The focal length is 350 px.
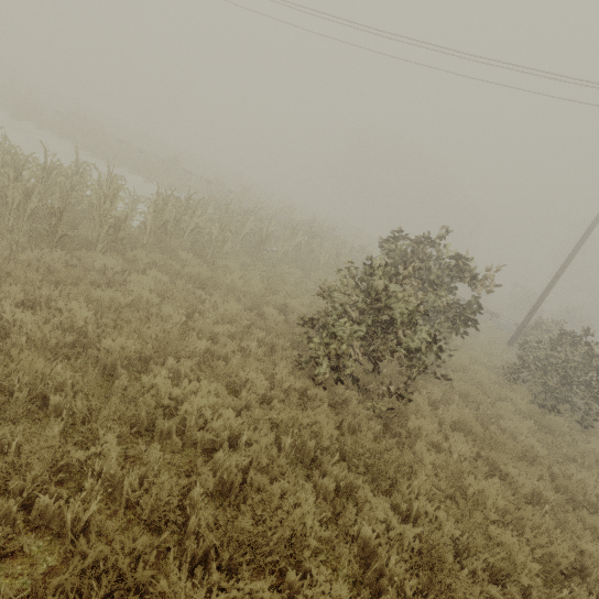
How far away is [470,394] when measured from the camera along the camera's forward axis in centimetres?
933

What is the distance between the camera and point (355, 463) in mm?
5491

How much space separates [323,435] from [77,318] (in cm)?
399

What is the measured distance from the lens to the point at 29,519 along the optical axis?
314cm

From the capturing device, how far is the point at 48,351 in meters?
4.73

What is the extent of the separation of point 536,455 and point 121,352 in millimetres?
8627

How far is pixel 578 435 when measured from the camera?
33.6 ft

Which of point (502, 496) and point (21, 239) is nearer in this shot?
point (502, 496)

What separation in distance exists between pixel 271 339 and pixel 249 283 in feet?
6.58

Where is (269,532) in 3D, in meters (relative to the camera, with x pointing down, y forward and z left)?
(2.18, 3.44, 0.29)

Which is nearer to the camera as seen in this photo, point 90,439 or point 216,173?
point 90,439

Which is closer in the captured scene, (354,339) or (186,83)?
(354,339)

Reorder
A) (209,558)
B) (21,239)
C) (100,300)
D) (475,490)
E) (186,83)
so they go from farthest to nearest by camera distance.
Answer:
(186,83), (21,239), (100,300), (475,490), (209,558)

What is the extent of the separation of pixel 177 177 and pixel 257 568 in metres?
27.4

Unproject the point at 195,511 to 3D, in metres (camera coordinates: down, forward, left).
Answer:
(2.12, 3.66, 1.05)

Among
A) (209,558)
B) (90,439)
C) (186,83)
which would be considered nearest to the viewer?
(209,558)

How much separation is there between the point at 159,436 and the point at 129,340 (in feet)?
4.86

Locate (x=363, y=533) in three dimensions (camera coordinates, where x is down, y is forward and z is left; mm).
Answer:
(2644, 4171, -730)

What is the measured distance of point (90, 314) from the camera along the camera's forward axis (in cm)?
522
